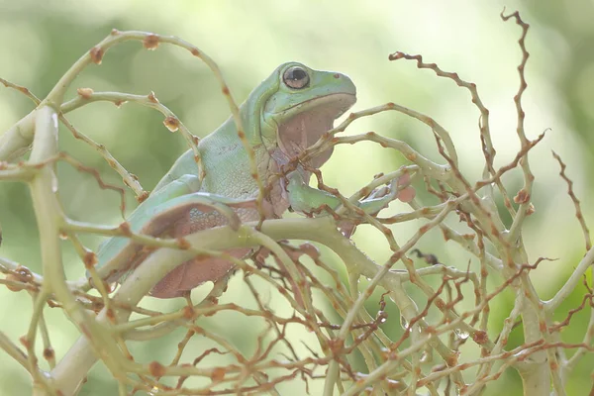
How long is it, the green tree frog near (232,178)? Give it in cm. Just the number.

8.0

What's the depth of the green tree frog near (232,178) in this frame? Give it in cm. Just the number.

29.8

